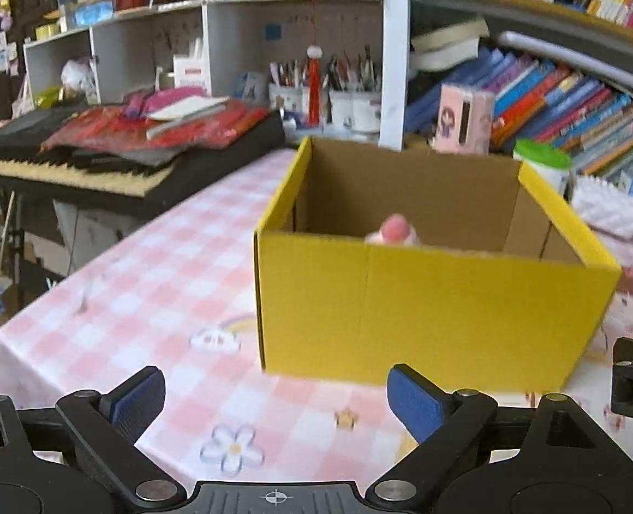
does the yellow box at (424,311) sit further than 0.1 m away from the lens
yes
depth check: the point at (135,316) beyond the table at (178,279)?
no
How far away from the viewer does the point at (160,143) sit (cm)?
about 59.8 cm
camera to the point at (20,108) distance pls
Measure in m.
about 1.366 m
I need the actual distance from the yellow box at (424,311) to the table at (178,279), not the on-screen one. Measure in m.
about 0.251 m
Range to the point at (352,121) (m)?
about 0.856 m
